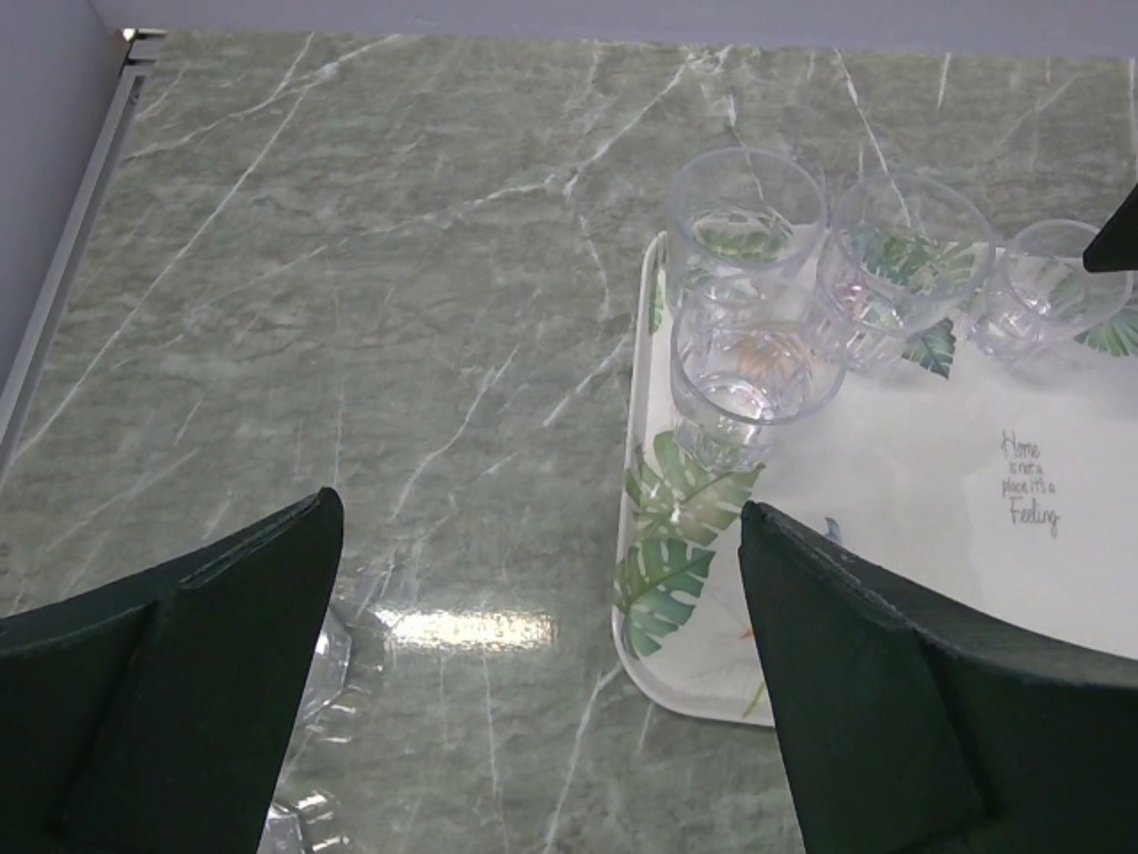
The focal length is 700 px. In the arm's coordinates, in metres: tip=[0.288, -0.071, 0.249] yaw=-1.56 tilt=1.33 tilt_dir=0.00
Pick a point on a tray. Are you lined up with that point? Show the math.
Tray: pixel (978, 479)
Where the gripper would land, going straight down: (533, 661)
Gap right in the picture: about 0.253 m
Gap up in the picture: about 0.102 m
Picture right, in the arm's axes = (cos(yaw), sin(yaw)) = (cos(-1.56), sin(-1.56)) = (0.011, -1.000)
Picture up, in the arm's axes = (-sin(yaw), cos(yaw)) = (1.000, 0.011)
Move = gap right * picture right + gap up * picture up = 0.253 * (0.011, -1.000) + 0.102 * (1.000, 0.011) = (0.105, -0.252) m
New position = tip + move = (0.288, -0.071) + (0.105, -0.252) = (0.393, -0.323) m
Length of the move = sqrt(0.105^2 + (-0.252)^2) = 0.273 m
Lined up (within 0.02 m)? 0.273 >= 0.02, so no
